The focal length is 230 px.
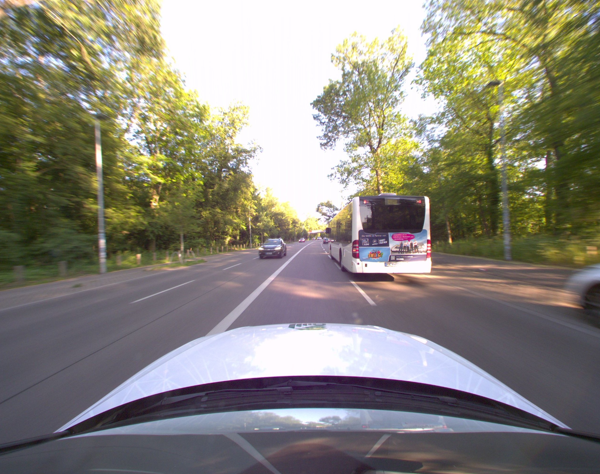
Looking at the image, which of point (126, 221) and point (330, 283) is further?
point (126, 221)

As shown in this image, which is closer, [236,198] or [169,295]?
[169,295]

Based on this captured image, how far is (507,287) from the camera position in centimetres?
661

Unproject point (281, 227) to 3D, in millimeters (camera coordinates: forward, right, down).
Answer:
(68004, -5292, -2913)

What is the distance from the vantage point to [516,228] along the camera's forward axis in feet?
99.5

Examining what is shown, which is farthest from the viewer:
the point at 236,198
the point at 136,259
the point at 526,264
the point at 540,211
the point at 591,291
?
the point at 236,198

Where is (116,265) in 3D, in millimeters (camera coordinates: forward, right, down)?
(15599, -12253, 1880)

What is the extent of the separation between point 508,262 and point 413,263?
8326 millimetres

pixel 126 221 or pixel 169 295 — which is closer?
pixel 169 295

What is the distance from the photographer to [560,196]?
8.52m

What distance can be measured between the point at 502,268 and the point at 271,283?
9489 mm

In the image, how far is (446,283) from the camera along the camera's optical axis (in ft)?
24.6

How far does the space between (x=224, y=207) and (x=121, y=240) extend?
13.4 m

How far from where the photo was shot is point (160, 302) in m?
6.04

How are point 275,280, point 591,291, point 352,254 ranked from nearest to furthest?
point 591,291 → point 352,254 → point 275,280

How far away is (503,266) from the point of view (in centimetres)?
965

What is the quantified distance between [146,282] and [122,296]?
2478 mm

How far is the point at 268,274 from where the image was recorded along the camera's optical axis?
1020cm

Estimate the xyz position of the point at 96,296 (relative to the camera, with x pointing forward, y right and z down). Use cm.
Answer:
(717, -623, 179)

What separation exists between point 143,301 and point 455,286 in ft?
29.7

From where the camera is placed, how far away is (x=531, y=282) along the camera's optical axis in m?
6.90

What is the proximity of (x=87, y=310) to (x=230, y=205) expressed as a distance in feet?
94.1

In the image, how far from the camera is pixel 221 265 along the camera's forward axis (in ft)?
48.4
